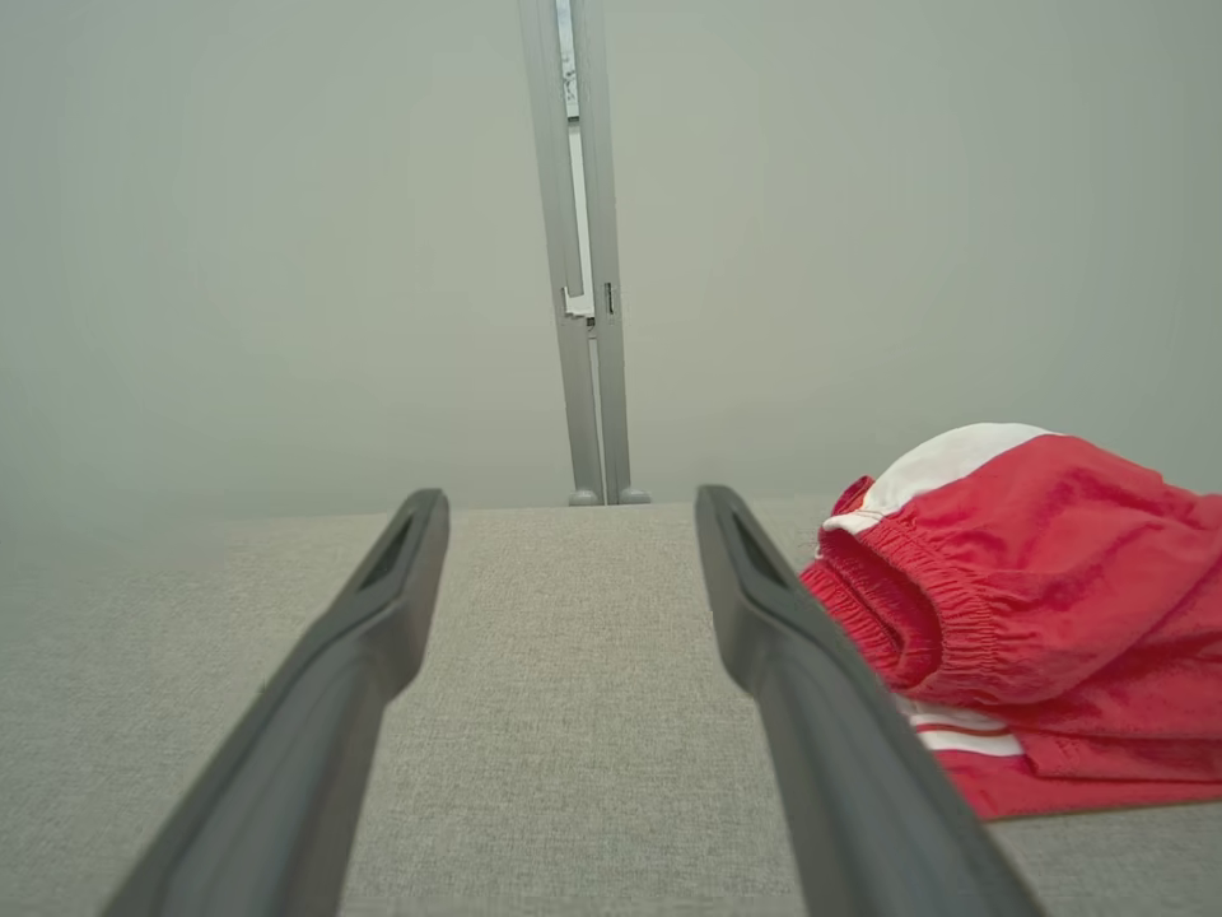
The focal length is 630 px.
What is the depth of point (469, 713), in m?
0.307
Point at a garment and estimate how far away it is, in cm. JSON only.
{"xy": [1062, 596], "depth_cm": 23.8}
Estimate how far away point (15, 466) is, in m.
0.916
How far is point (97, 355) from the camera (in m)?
0.826
